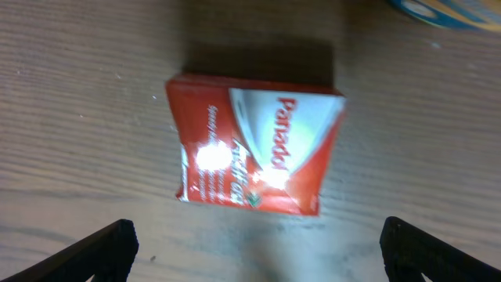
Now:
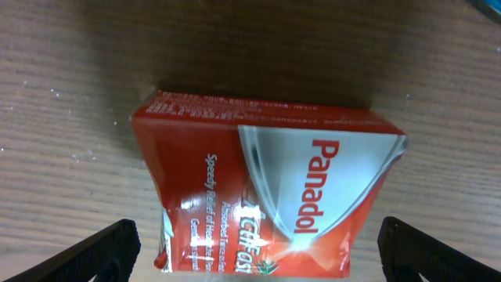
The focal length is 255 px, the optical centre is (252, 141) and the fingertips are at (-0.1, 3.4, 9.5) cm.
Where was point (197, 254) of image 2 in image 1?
[204, 183]
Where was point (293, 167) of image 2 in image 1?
[265, 116]
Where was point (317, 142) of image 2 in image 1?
[280, 99]
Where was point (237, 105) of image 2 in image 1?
[234, 80]
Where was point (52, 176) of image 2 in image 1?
[110, 137]
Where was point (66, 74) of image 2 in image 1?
[125, 63]
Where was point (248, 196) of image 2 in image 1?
[237, 137]
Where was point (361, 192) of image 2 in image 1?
[316, 139]
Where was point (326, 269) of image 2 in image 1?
[299, 205]
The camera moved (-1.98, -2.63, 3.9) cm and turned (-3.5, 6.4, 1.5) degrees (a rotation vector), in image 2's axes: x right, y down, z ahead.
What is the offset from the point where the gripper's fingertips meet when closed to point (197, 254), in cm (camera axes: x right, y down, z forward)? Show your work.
Same point in image 1: (204, 183)
Lens distortion: small
With the camera's turn undone = (204, 183) rotated by (3.5, -6.4, -1.5) degrees = (175, 170)
Shift in y = 170 - 254 = -84 px
Pixels from centre = 170 - 141 = 29 px
Depth = (focal length × move down - pixels from centre × move ahead) / shift = (255 × (-2.63) - 29 × 3.9) / (-84) = (-670.65 - 113.1) / (-84) = -783.75 / (-84) = 9.3 cm
Right of the camera = (x - centre x) × depth / focal length = (197 - 252) × 9.3 / 255 = -2.0 cm
Down from the camera = (y - centre y) × depth / focal length = (254 - 141) × 9.3 / 255 = 4.1 cm
From the fingertips = (right, down, depth) - fingertips = (-2.0, 4.1, 9.3) - (-0.1, 3.4, 9.5) = (-1.9, 0.7, -0.2) cm
Between the fingers? yes
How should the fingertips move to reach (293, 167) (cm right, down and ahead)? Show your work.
Same point in image 1: (265, 116)
Lens distortion: small
With the camera's turn undone = (265, 116) rotated by (3.5, -6.4, -1.5) degrees = (236, 100)
Shift in y = 100 - 167 = -67 px
Pixels from centre = 100 - 141 = -41 px
Depth = (focal length × move down - pixels from centre × move ahead) / shift = (255 × (-2.63) - (-41) × 3.9) / (-67) = (-670.65 - (-159.9)) / (-67) = -510.75 / (-67) = 7.6 cm
Right of the camera = (x - centre x) × depth / focal length = (293 - 252) × 7.6 / 255 = 1.2 cm
Down from the camera = (y - centre y) × depth / focal length = (167 - 141) × 7.6 / 255 = 0.8 cm
From the fingertips = (right, down, depth) - fingertips = (1.2, 0.8, 7.6) - (-0.1, 3.4, 9.5) = (1.3, -2.6, -1.9) cm
Between the fingers? no
